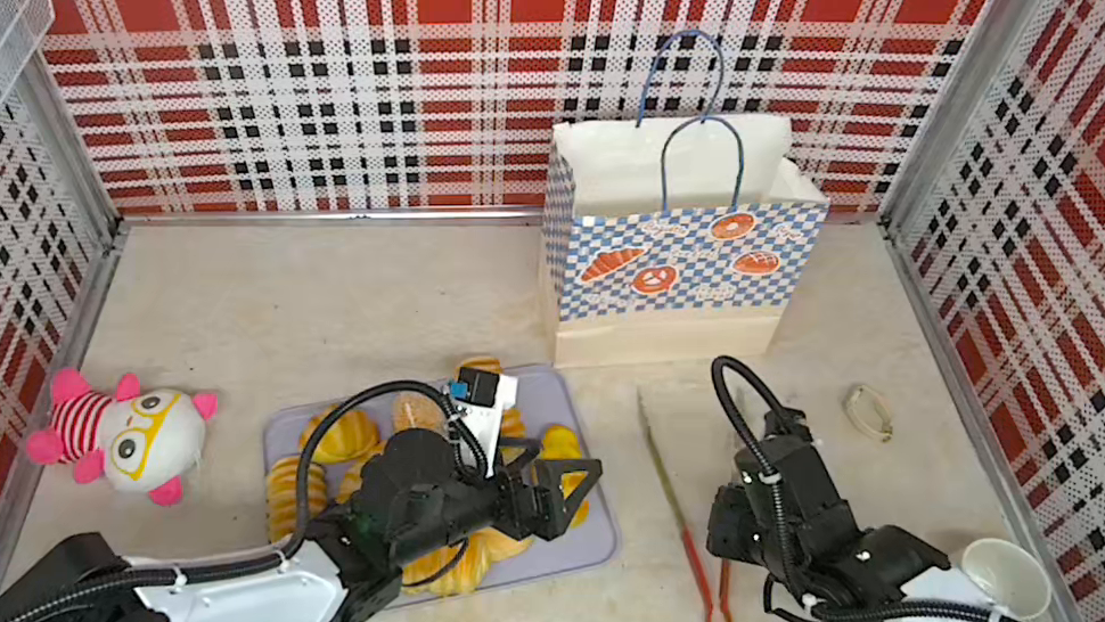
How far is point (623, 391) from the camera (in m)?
1.020
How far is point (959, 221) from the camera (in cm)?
112.9
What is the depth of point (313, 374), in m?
1.068
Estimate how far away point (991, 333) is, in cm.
105.8
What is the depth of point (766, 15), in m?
1.030
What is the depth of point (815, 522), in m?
0.647
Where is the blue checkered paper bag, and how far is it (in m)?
(677, 228), 0.888 m
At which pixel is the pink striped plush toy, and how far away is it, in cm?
(132, 436), 91.7 cm
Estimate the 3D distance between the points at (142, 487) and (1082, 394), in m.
1.033
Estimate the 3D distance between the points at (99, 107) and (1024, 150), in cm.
117.2
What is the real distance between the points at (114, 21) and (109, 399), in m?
0.460
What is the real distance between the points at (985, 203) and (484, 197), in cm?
67.3
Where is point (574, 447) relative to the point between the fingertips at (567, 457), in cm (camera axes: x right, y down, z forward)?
2.9, 2.1, 17.3
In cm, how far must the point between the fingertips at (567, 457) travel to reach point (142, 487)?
47.3
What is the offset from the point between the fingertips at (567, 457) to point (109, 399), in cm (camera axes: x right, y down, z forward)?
-51.0, -3.6, 16.5
